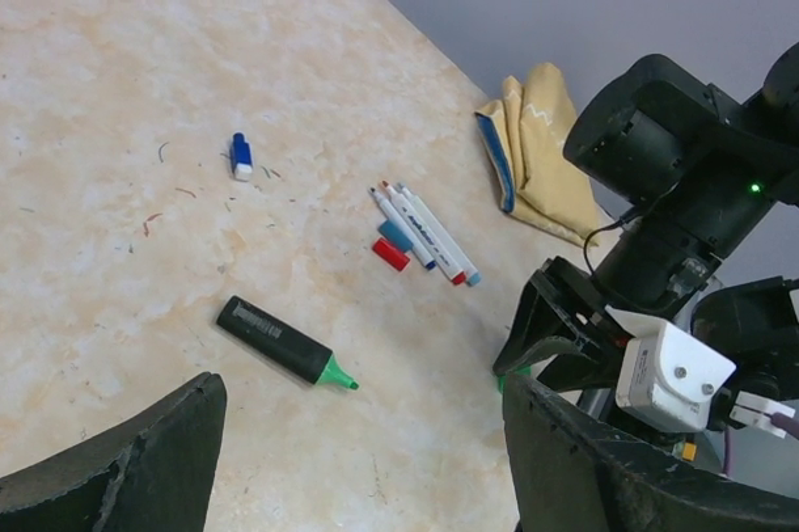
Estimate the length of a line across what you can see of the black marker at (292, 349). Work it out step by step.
Real span ≈ 10.0 cm
Edges: (223, 308), (356, 388)
Apparent span = sqrt((356 - 223)^2 + (388 - 308)^2) = 155 px
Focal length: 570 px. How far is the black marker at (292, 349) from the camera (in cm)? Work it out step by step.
Depth = focal length * real span / apparent span = 570 * 10.0 / 155 = 36.8 cm
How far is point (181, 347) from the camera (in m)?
0.337
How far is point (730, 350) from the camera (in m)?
0.398
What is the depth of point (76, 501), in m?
0.073
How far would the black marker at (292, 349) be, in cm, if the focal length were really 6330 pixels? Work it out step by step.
Depth = focal length * real span / apparent span = 6330 * 10.0 / 155 = 408.4 cm
